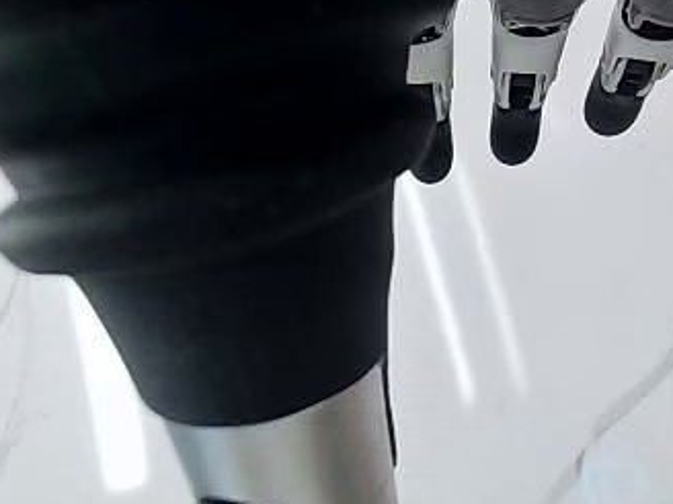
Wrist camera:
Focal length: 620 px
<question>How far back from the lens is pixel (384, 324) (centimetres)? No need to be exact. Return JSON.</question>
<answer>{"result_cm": 7}</answer>
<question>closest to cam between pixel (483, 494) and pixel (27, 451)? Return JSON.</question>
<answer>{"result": "pixel (483, 494)"}</answer>
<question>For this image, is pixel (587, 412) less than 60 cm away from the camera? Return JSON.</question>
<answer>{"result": true}</answer>
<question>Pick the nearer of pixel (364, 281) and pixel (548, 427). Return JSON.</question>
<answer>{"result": "pixel (364, 281)"}</answer>
